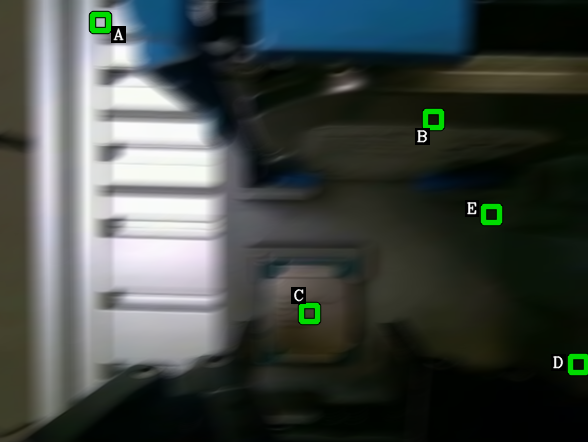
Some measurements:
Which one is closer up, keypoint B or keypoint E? keypoint B
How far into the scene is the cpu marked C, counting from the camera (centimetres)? 18.7 centimeters
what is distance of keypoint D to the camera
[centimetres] 20.1 centimeters
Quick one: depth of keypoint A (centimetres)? 19.8 centimeters
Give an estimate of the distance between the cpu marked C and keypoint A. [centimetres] 18.3 centimeters
